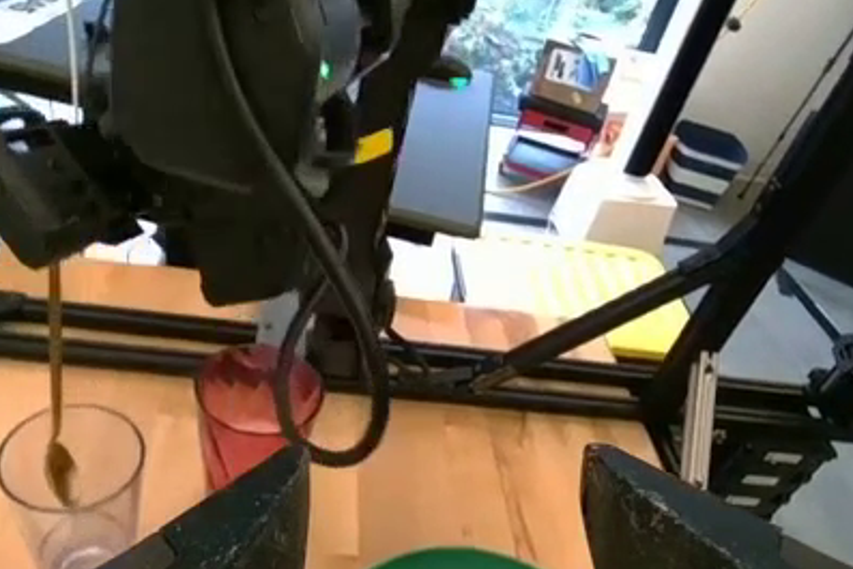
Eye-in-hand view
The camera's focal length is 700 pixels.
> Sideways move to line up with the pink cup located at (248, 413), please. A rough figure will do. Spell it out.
One hundred millimetres left
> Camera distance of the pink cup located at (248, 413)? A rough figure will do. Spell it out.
Four hundred seventy-seven millimetres
